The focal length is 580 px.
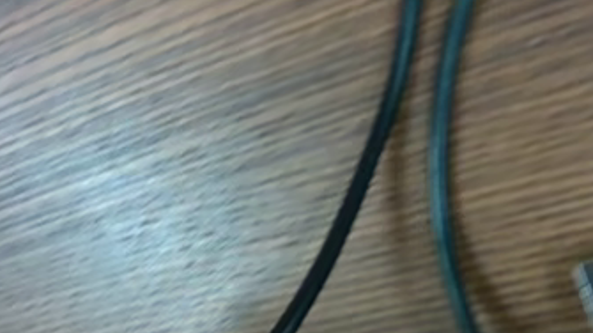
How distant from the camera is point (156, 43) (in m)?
0.130

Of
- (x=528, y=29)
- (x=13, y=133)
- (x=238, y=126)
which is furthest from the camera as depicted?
(x=13, y=133)

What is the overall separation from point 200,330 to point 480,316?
0.060 m

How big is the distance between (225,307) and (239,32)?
58 mm

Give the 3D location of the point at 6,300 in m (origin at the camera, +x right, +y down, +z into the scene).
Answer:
(-0.072, 0.033, 0.146)

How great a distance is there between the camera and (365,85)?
11.3cm

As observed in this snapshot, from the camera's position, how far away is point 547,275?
101 millimetres

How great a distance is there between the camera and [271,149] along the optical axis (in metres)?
0.120

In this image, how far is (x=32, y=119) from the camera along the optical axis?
0.468ft

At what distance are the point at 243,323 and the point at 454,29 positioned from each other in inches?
2.90

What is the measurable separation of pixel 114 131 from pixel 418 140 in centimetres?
6.9

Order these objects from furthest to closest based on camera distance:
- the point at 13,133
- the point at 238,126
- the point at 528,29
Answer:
1. the point at 13,133
2. the point at 238,126
3. the point at 528,29

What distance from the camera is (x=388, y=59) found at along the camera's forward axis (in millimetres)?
112

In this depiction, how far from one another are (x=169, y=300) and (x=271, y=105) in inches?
1.94

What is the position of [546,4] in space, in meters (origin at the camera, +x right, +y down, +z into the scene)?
(0.045, -0.029, 0.101)

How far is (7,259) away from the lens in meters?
0.146

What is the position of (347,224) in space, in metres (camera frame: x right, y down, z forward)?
(0.010, 0.012, 0.114)

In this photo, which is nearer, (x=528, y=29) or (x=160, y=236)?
(x=528, y=29)

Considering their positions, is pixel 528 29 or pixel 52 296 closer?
pixel 528 29

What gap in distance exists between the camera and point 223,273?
12.4 cm

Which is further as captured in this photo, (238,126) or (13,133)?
(13,133)

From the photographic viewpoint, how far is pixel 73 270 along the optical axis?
0.455 feet
